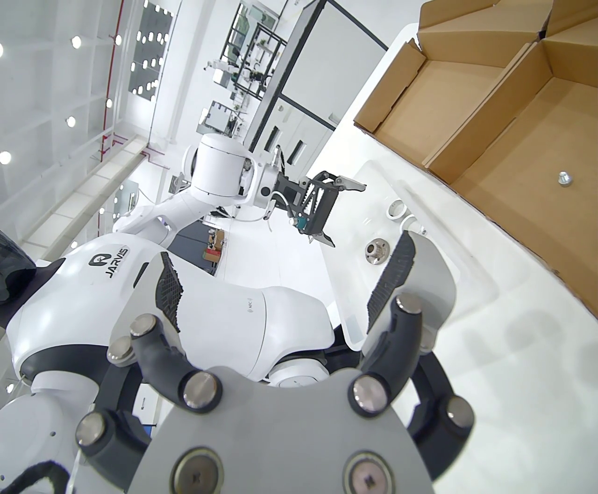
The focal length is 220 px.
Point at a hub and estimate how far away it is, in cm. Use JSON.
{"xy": [378, 250], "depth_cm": 44.6}
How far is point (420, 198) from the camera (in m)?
0.418
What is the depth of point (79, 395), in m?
0.305
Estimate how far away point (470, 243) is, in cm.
31.5
